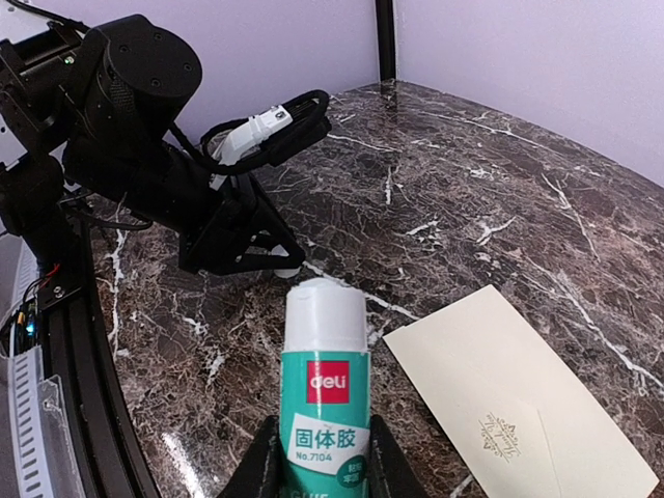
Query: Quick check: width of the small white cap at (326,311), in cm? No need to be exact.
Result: approx. 2 cm
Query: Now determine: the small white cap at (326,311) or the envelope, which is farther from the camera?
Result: the envelope
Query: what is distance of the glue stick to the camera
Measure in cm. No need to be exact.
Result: approx. 7 cm
